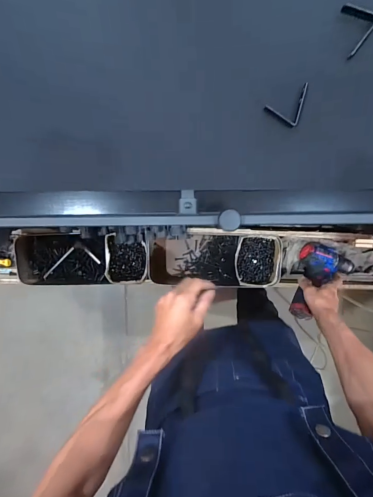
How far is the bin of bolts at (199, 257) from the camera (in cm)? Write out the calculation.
Opposite edges: (149, 259), (234, 261)
Actual span ≈ 21.6 cm
Apparent span = sqrt((234 - 149)^2 + (261 - 259)^2) = 85 px
Focal length ≈ 300 px
Distance = focal length * actual span / apparent span = 300 * 21.6 / 85 = 76.2 cm
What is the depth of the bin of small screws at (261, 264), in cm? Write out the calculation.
Opposite edges: (258, 236), (258, 286)
Actual span ≈ 12.3 cm
Apparent span = 286 - 236 = 50 px
Distance = focal length * actual span / apparent span = 300 * 12.3 / 50 = 73.8 cm
